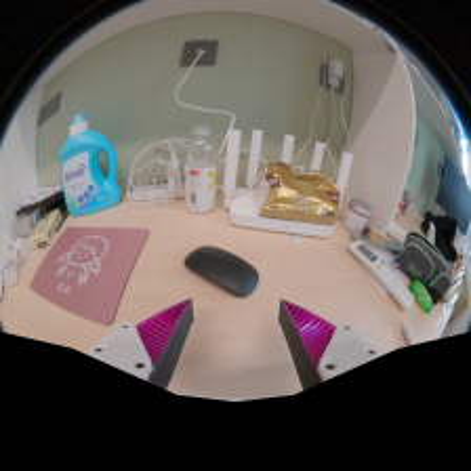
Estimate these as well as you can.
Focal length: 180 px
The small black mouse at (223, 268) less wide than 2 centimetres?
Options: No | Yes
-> No
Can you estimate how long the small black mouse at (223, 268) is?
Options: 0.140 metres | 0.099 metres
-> 0.099 metres
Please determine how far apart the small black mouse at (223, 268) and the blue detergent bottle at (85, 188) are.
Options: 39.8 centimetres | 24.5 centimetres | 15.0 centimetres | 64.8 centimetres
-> 39.8 centimetres
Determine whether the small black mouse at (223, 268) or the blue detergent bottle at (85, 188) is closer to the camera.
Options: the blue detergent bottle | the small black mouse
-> the small black mouse
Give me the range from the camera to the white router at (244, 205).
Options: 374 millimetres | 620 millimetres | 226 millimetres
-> 374 millimetres
